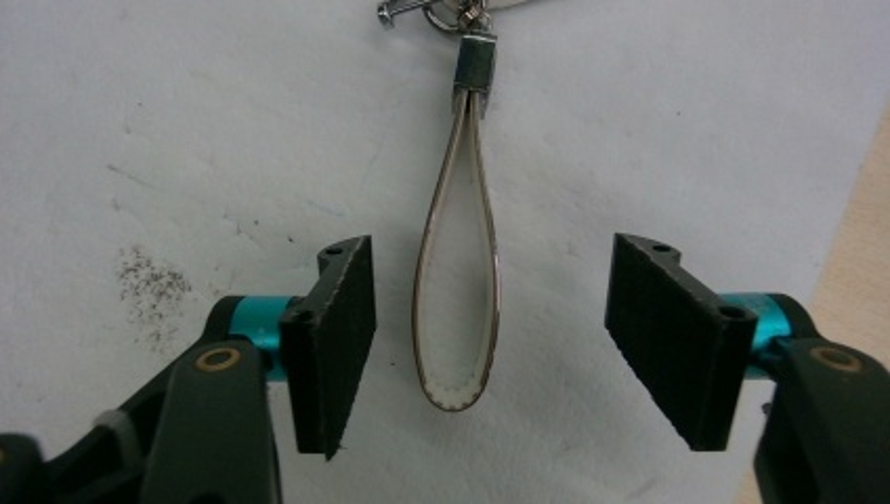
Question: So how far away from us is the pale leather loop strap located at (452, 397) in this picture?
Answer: 5 inches or so.

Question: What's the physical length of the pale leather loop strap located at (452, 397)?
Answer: It's 3 inches long.

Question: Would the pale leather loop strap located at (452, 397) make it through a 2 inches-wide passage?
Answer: Yes

